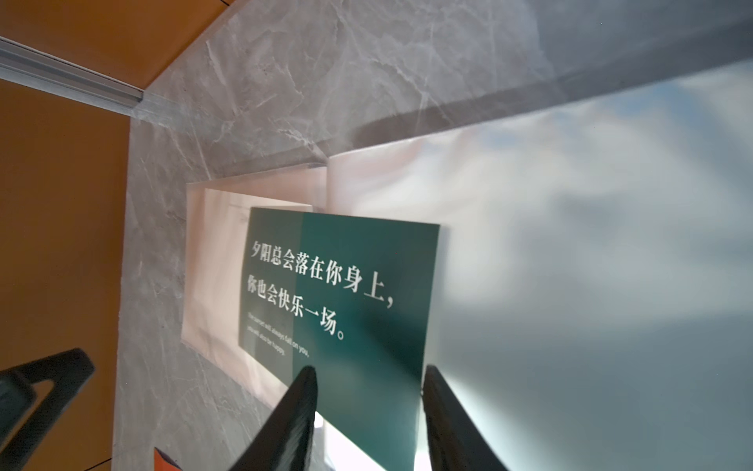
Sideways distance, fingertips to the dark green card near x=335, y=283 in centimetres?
Close to 1.7 cm left.
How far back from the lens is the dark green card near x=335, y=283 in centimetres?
That's 12.7 cm.
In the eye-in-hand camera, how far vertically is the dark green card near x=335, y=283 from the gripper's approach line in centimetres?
Go 1.0 cm up.
